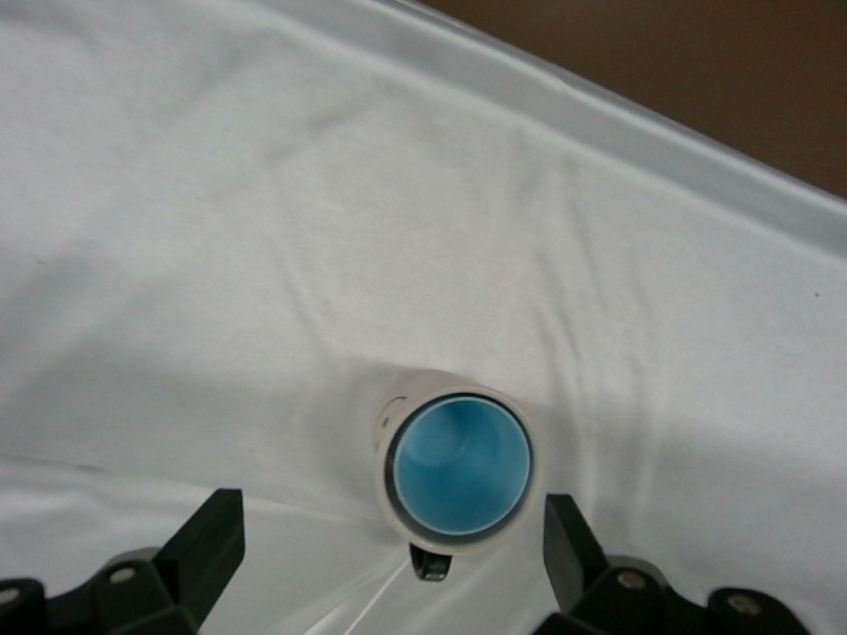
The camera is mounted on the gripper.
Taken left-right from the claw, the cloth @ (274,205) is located 9 centimetres left.
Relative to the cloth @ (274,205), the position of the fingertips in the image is lower.
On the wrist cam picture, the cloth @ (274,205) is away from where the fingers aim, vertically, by 12 centimetres up.
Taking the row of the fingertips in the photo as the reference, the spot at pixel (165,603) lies below it.
